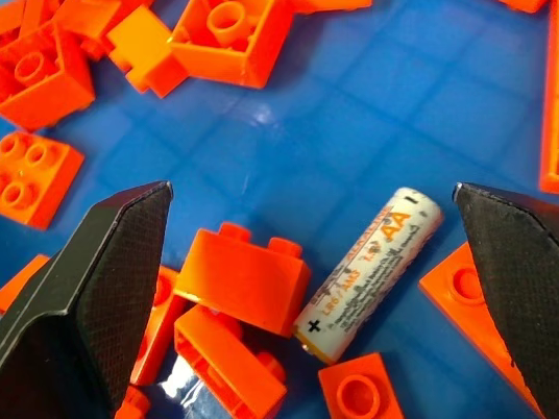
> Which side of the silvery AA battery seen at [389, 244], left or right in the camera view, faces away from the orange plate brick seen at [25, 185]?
right
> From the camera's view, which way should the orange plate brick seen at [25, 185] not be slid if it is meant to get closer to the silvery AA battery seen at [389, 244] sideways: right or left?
left
